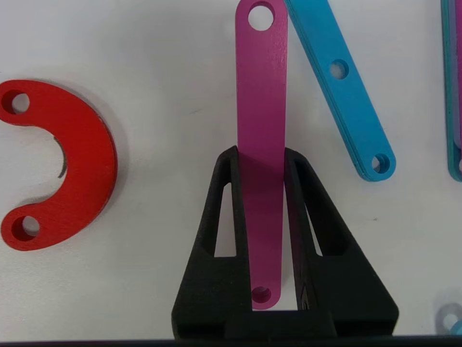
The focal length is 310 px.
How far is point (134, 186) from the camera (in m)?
0.138
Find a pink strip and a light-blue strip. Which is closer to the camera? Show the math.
Pink strip: pixel (262, 97), depth ~ 11.1 cm
Light-blue strip: pixel (343, 97), depth ~ 15.0 cm
Comparison: 11.1 < 15.0
Closer to the camera: pink strip
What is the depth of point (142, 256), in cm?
13.8
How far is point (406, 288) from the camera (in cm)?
16.3
